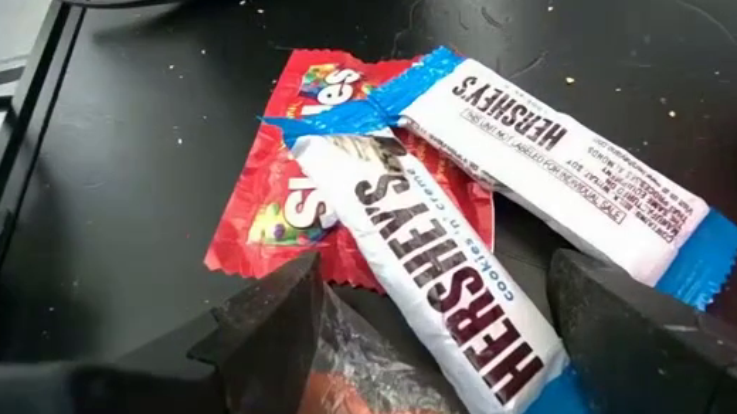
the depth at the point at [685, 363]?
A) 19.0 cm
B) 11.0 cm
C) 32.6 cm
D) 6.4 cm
D
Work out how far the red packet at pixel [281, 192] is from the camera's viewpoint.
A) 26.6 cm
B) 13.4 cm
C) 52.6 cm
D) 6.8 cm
B
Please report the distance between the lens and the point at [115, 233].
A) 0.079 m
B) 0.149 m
B
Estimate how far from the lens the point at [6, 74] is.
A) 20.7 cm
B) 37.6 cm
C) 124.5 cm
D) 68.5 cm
A
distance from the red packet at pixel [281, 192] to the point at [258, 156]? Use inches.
0.7 in
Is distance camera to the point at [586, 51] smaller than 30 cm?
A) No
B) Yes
B
